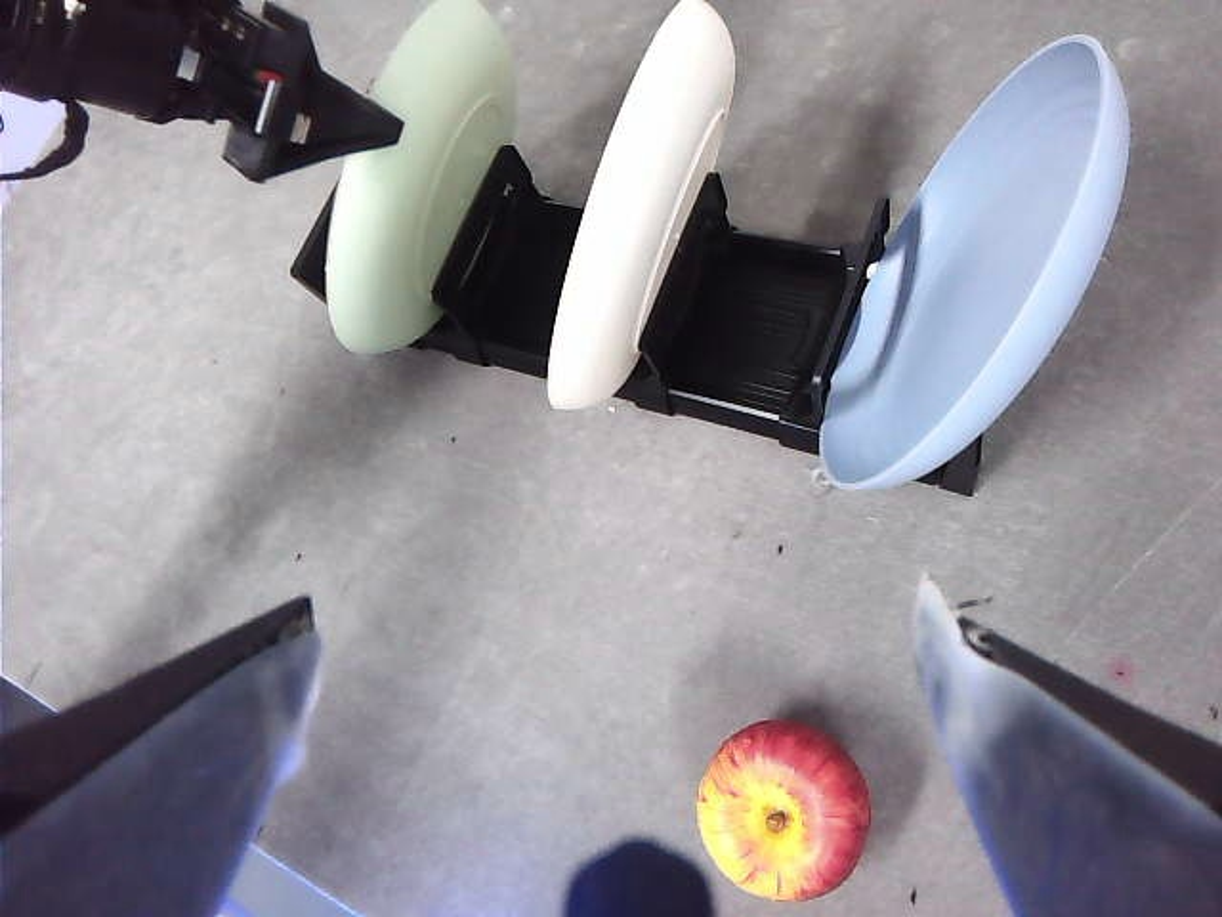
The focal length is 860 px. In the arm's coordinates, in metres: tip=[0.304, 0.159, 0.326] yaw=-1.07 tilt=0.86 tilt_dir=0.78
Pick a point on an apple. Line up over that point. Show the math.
Apple: at (783, 801)
Spot straight below the gripper: (799, 774)
Offset right in the image ≈ -0.007 m
Offset up in the image ≈ -0.010 m
Image right, in the arm's axes = (cos(yaw), sin(yaw)) = (cos(-1.07), sin(-1.07)) = (0.480, -0.877)
Image up, in the arm's axes = (-sin(yaw), cos(yaw)) = (0.877, 0.480)
Move = offset right · image right + offset up · image up = -0.007 · (0.480, -0.877) + (-0.010) · (0.877, 0.480) = (-0.012, 0.001) m
Target = tip + move = (0.304, 0.159) + (-0.012, 0.001) = (0.292, 0.160) m
Length of the move = √((-0.012)² + 0.001²) = 0.012 m
Lined up before the move (within 0.02 m)? 0.012 < 0.02, so yes
